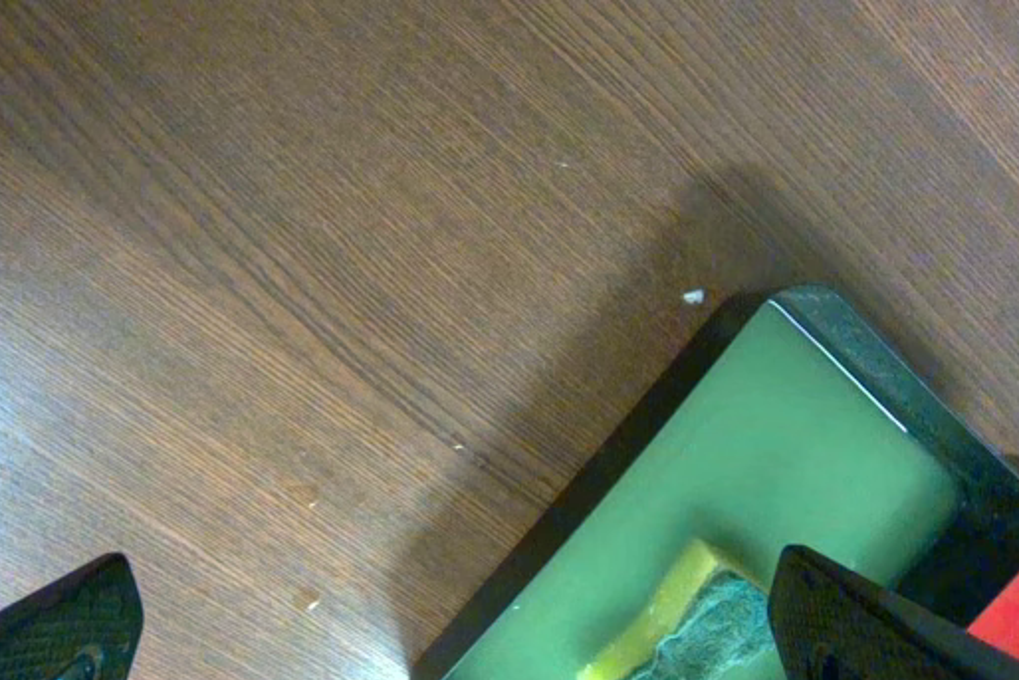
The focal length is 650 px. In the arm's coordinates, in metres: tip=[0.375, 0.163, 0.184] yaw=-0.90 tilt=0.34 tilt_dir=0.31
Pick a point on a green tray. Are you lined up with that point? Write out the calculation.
Green tray: pixel (458, 655)
Going straight down, the gripper lands at: (405, 372)
Offset right in the picture ≈ 0.022 m
Offset up in the picture ≈ -0.123 m
Picture right, in the arm's axes = (cos(yaw), sin(yaw)) = (cos(-0.90), sin(-0.90)) = (0.622, -0.783)
Picture up, in the arm's axes = (-sin(yaw), cos(yaw)) = (0.783, 0.622)
Move = offset right × picture right + offset up × picture up = 0.022 × (0.622, -0.783) + (-0.123) × (0.783, 0.622) = (-0.083, -0.094) m
Target = tip + move = (0.375, 0.163) + (-0.083, -0.094) = (0.292, 0.069) m
Length of the move = √((-0.083)² + (-0.094)²) = 0.125 m
Lined up (within 0.02 m)? 0.125 ≥ 0.02, so no
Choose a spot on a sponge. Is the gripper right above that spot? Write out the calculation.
Sponge: pixel (684, 639)
Going straight down, the gripper lands at: (405, 372)
Offset right in the picture ≈ 0.127 m
Offset up in the picture ≈ -0.122 m
Picture right, in the arm's axes = (cos(yaw), sin(yaw)) = (cos(-0.90), sin(-0.90)) = (0.622, -0.783)
Picture up, in the arm's axes = (-sin(yaw), cos(yaw)) = (0.783, 0.622)
Move = offset right × picture right + offset up × picture up = 0.127 × (0.622, -0.783) + (-0.122) × (0.783, 0.622) = (-0.017, -0.175) m
Target = tip + move = (0.375, 0.163) + (-0.017, -0.175) = (0.358, -0.012) m
Length of the move = √((-0.017)² + (-0.175)²) = 0.176 m
Lined up (within 0.02 m)? 0.176 ≥ 0.02, so no
